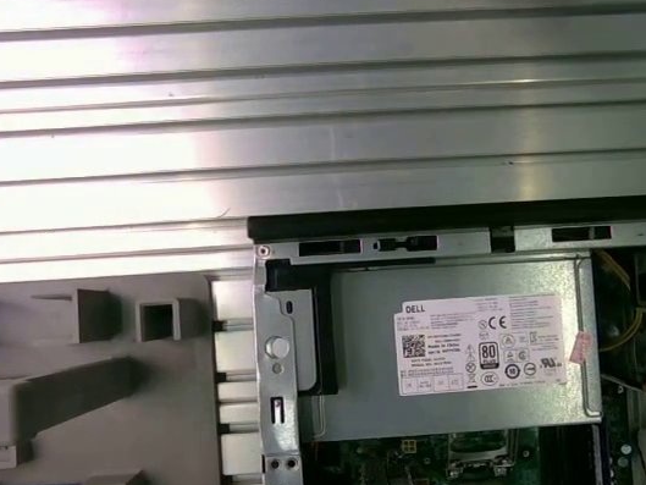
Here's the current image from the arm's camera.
**Along its longest axis, how long is the power supply @ x=456, y=359?
A: 21 cm B: 6 cm C: 11 cm**
C

**When you look at this picture and think about how far things are from the camera, which would you say is nearer, the fixture @ x=90, y=396 or the power supply @ x=456, y=359?
A: the fixture B: the power supply**
B

**Before I do anything, I need to know how wide the power supply @ x=456, y=359 is.
A: 11 cm B: 8 cm**
B

